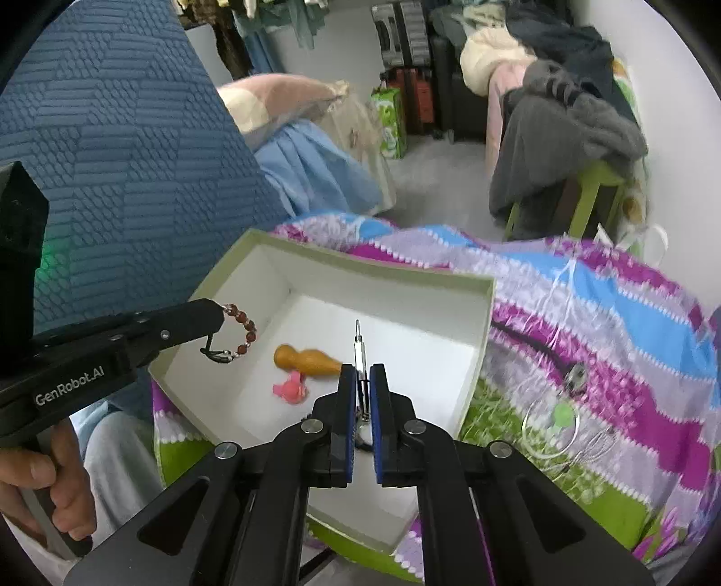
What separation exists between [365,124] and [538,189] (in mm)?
472

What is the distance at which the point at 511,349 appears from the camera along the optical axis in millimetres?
227

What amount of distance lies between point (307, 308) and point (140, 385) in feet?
0.725

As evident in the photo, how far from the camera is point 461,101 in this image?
40.09 inches

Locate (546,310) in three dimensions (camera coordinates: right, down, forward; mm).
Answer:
(200, 11, 245)

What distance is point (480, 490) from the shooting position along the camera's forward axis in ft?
0.194

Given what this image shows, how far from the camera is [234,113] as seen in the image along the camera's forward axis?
29.7 cm

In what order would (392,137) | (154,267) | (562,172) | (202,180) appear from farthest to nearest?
(392,137), (562,172), (202,180), (154,267)

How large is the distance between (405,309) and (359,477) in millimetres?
157

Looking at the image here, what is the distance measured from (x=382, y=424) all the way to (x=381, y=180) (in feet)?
2.632

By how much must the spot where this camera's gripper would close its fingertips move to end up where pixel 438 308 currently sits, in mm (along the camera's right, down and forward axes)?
(64, -30, 90)

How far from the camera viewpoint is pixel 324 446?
74 mm

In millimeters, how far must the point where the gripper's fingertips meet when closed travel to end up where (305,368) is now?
151

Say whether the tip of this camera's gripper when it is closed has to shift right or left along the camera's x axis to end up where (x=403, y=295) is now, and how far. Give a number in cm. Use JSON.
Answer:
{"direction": "right", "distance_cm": 3.6}

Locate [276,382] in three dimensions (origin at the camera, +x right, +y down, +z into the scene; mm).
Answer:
(-88, 88, 282)

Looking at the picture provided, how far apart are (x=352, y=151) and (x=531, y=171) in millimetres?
440

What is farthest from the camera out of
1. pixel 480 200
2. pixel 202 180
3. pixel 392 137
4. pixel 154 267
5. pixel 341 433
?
pixel 392 137

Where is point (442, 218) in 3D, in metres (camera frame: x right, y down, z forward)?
(0.313, -0.303, 0.961)

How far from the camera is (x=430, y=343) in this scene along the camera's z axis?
0.266m

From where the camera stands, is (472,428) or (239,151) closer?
(472,428)

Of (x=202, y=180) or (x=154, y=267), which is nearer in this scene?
(x=154, y=267)

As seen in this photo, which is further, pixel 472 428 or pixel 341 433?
pixel 472 428

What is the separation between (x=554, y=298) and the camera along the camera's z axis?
0.248m

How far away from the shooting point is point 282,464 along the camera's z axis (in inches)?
2.44

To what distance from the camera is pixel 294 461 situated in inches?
2.50

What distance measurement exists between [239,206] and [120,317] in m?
0.234

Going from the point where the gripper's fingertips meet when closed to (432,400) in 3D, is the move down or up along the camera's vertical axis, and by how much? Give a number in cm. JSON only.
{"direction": "down", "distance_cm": 5.4}
